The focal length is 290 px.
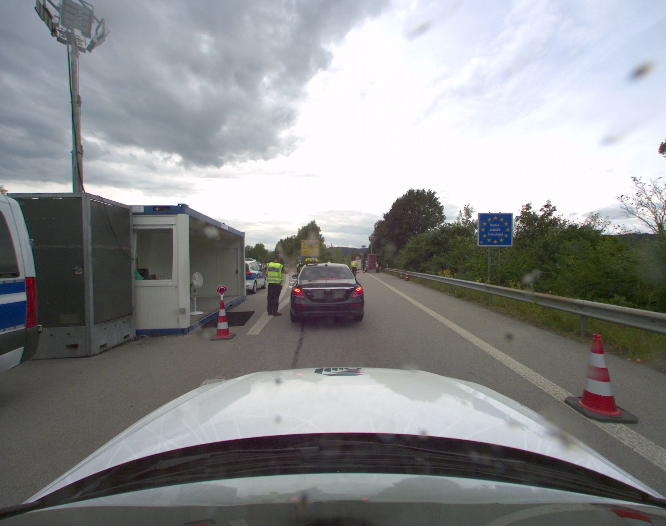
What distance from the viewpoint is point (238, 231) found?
11.2m

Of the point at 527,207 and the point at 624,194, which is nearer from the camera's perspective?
the point at 624,194

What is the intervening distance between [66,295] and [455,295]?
41.5 ft

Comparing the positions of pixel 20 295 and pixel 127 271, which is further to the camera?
pixel 127 271

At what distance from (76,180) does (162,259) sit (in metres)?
4.76

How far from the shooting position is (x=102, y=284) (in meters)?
5.05

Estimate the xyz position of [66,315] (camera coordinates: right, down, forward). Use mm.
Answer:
(-5127, 999, 5538)

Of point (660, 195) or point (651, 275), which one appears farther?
point (660, 195)

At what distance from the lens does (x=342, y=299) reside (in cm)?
639

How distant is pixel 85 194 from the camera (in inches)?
207

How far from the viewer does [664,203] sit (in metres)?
8.01

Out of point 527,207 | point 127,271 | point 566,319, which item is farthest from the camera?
point 527,207

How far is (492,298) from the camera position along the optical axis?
31.6 feet

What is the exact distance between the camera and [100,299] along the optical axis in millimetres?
5051

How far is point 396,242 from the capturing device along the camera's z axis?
4441 cm

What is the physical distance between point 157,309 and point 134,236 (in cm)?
163

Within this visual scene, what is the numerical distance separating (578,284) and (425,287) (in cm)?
844

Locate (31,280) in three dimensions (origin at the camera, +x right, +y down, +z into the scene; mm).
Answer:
(-3452, 200, 3297)

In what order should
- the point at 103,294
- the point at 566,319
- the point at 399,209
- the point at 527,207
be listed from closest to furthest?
the point at 103,294
the point at 566,319
the point at 527,207
the point at 399,209

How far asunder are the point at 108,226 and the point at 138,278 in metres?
1.45

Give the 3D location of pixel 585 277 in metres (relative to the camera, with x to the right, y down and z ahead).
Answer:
(7.05, 0.40, 7.94)

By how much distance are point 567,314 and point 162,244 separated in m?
11.8

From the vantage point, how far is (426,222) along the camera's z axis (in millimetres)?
39693
